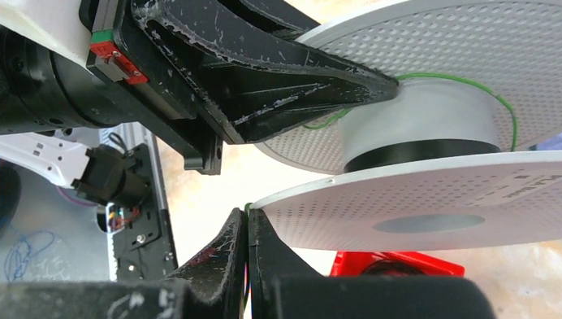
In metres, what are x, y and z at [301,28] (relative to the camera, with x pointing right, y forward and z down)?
(0.008, 0.147, -0.054)

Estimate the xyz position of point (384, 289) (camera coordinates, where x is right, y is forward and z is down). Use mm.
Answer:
(10, 34, 12)

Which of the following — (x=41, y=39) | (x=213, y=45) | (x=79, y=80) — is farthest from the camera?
(x=79, y=80)

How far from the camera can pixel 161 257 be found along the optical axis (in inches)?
21.95

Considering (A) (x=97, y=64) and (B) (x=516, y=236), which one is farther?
(B) (x=516, y=236)

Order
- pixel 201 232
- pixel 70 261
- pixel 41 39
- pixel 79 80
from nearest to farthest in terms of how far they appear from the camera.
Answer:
1. pixel 41 39
2. pixel 79 80
3. pixel 201 232
4. pixel 70 261

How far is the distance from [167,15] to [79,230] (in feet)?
2.225

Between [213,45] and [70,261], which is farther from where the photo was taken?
[70,261]

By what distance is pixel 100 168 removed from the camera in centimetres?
50.3

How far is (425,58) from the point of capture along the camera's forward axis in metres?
0.156

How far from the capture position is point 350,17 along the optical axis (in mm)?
135

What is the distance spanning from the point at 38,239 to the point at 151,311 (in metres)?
0.825

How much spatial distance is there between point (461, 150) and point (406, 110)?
0.030 m

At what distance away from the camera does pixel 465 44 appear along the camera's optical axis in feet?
0.489

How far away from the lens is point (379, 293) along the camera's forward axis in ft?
0.109

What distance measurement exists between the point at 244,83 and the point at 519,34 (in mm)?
112

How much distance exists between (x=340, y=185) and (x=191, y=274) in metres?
0.060

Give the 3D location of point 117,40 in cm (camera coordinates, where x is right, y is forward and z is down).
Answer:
(-4.4, 9.3, -3.2)

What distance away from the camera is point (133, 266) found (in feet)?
1.864

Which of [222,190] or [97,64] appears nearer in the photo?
[97,64]

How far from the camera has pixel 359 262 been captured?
410 mm

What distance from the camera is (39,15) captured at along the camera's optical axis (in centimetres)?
8.5

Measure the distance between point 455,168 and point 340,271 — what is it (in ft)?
0.961
